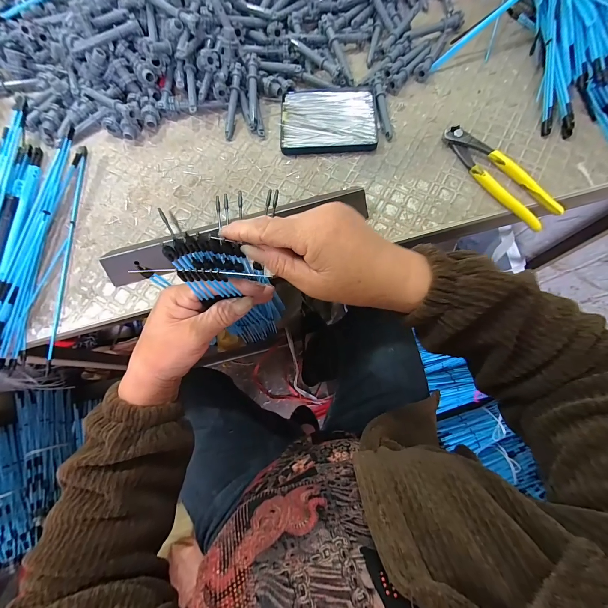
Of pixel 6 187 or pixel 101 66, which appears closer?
pixel 6 187

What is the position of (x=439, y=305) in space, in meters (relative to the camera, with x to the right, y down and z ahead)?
(0.095, 0.001, 0.207)

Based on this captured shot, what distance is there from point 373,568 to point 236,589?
88 mm

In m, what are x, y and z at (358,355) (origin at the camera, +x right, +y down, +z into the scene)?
(0.098, 0.092, 0.530)

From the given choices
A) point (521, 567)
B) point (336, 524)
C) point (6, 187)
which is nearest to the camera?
point (521, 567)

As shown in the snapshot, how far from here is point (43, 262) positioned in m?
0.37

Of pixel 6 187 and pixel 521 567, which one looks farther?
pixel 6 187

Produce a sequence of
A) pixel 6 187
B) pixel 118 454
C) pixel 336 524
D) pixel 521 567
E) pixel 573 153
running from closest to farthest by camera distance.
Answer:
1. pixel 521 567
2. pixel 336 524
3. pixel 118 454
4. pixel 6 187
5. pixel 573 153

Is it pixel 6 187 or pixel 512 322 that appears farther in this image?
pixel 6 187

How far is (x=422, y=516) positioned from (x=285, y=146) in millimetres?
419

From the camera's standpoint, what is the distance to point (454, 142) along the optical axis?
0.38 metres

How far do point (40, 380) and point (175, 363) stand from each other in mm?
947

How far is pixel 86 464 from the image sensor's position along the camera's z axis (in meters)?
0.23

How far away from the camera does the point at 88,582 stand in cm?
22.0

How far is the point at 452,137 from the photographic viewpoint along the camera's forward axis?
37.4cm

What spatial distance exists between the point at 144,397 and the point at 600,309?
0.92 m

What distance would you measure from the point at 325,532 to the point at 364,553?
0.097 ft

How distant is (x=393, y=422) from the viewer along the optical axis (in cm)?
43.9

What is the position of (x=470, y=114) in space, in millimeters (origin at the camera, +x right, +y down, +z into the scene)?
(228, -259, 401)

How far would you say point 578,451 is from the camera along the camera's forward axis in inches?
7.42

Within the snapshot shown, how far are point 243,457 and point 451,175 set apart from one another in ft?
1.66

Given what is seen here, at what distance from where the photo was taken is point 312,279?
0.667 feet

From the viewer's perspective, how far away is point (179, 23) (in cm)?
38.4
